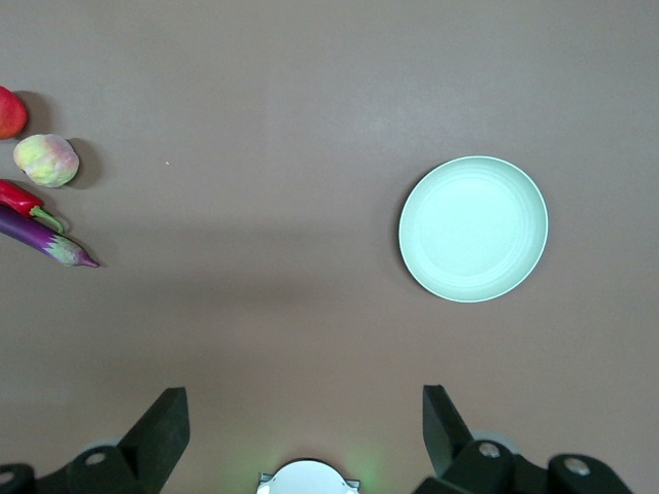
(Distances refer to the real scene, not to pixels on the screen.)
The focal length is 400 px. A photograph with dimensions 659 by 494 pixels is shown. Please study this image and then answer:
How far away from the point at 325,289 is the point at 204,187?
0.825 ft

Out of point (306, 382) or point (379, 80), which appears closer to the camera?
point (379, 80)

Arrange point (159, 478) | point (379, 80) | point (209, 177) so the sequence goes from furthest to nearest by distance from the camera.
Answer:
point (209, 177), point (379, 80), point (159, 478)

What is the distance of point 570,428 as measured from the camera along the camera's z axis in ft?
2.239

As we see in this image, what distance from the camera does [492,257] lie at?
624mm

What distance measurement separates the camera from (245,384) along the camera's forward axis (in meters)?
0.690

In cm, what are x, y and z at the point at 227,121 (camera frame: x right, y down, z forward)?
(-15.9, -19.2, 60.3)

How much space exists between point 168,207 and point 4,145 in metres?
0.274

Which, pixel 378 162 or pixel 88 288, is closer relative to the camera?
pixel 378 162

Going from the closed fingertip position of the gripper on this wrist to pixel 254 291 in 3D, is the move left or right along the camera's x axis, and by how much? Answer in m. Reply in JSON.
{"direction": "left", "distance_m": 0.116}

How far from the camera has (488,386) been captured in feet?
2.205

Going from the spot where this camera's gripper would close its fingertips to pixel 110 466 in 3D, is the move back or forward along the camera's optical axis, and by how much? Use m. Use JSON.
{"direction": "back", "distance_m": 0.064}

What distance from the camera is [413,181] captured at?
609 mm

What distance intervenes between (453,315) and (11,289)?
0.746m

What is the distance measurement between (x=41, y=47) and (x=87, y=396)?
58.0 centimetres

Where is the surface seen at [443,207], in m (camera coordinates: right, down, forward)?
(0.171, -0.064, 0.613)

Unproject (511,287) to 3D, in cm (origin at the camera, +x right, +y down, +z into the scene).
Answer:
(27.7, 6.0, 61.4)

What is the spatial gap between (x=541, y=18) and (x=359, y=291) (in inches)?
18.76

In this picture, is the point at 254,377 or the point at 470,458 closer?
the point at 470,458

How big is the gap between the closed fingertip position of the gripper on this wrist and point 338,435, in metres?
0.605

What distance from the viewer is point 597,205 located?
0.605 metres

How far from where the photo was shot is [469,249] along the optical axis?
0.623 m

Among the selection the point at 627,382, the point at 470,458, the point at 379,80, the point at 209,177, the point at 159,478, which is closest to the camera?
the point at 470,458

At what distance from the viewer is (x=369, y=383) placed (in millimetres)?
680

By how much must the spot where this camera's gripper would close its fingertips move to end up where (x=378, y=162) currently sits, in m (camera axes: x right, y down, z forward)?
(0.081, -0.191, 0.442)

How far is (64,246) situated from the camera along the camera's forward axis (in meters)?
0.616

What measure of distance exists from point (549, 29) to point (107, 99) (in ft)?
2.157
